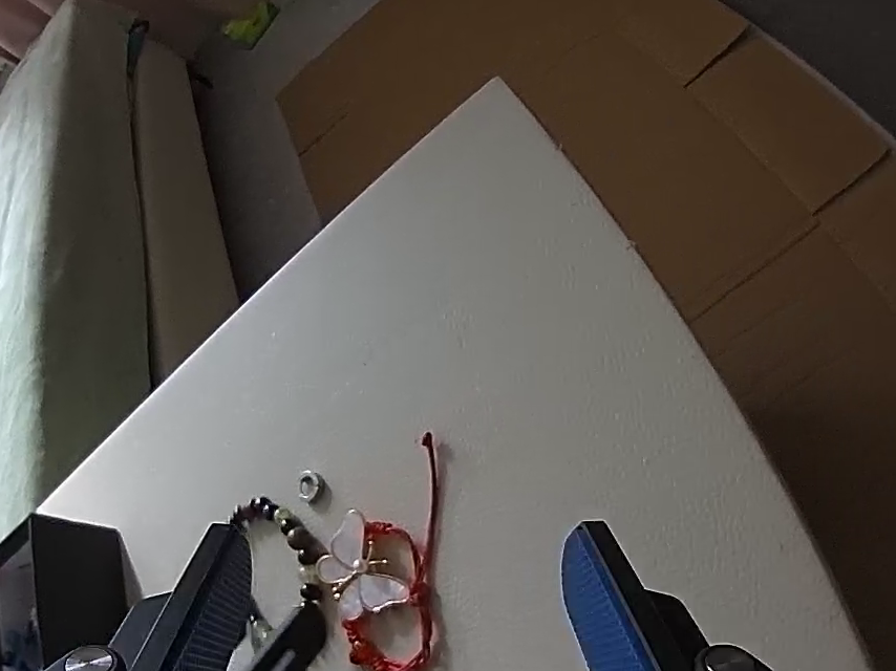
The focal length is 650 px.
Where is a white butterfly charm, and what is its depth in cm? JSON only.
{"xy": [360, 581], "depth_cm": 22.8}
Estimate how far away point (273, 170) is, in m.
1.163
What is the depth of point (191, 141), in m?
1.142
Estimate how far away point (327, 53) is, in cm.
118.4
